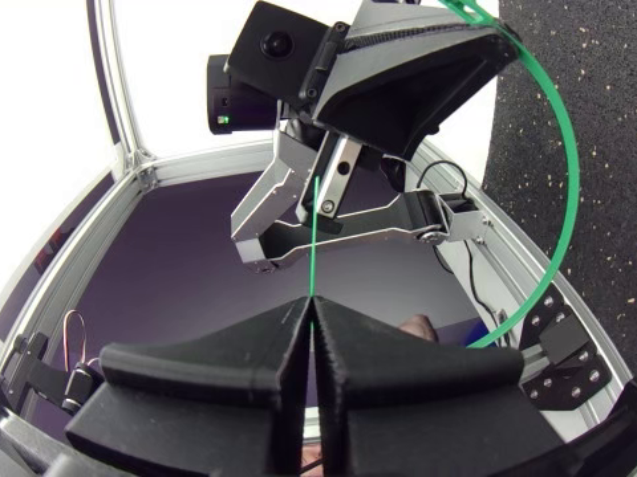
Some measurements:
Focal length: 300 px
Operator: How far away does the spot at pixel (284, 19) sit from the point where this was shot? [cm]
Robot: Roughly 12.6 cm.
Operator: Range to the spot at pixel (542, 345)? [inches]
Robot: Roughly 9.7 in.
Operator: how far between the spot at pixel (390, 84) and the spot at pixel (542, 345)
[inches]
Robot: Roughly 12.3 in.
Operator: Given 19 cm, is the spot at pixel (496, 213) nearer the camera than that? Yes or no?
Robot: No.
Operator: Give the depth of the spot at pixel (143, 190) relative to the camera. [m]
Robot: Roughly 0.727 m.
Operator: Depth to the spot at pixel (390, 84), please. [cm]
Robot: Roughly 10.8 cm.
